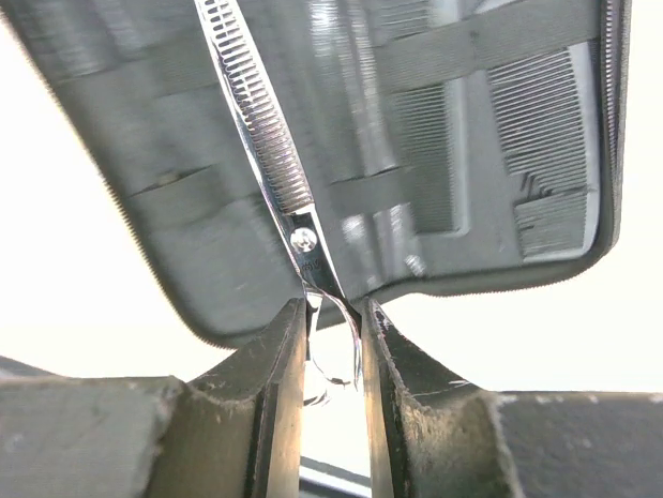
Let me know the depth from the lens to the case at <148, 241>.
Around 7.6 inches
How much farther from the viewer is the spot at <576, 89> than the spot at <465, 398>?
Around 4.6 inches
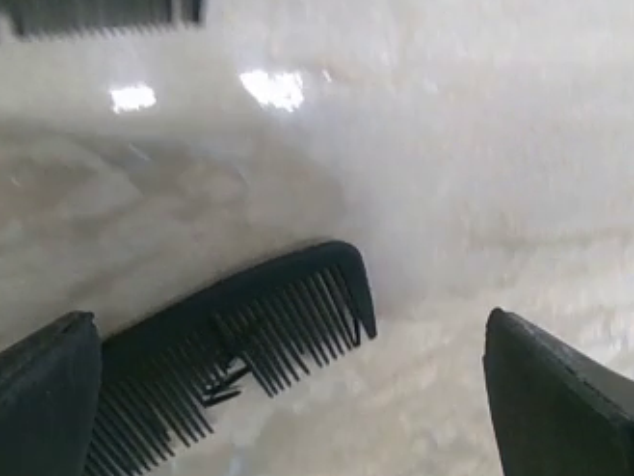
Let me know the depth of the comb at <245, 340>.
Around 6.7 inches
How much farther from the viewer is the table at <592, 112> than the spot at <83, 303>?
Around 1.4 inches
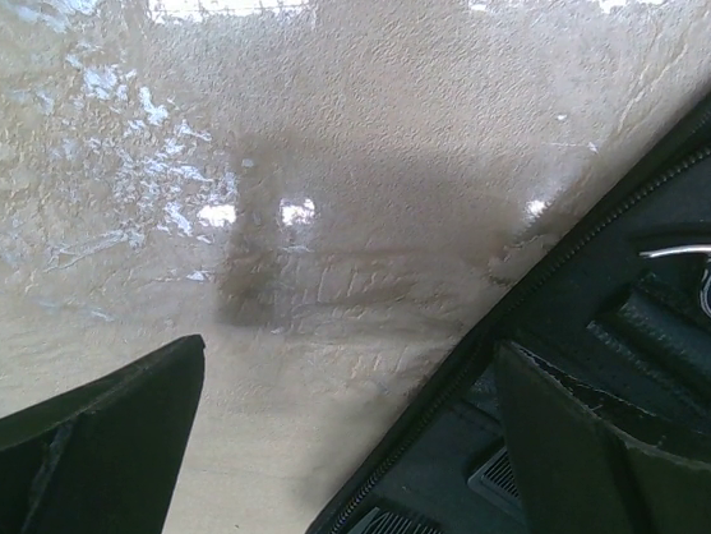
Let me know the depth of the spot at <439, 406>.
Around 6.2 inches
